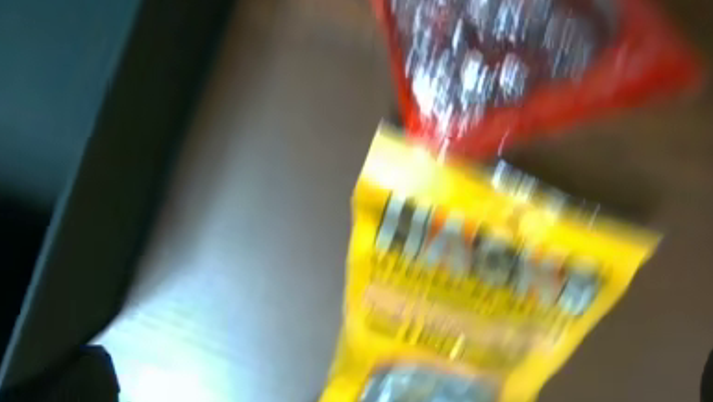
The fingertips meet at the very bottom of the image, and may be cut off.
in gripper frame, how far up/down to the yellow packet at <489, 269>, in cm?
5.7 cm down

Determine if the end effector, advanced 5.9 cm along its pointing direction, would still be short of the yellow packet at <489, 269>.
Yes

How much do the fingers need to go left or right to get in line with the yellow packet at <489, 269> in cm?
3.3 cm to the right

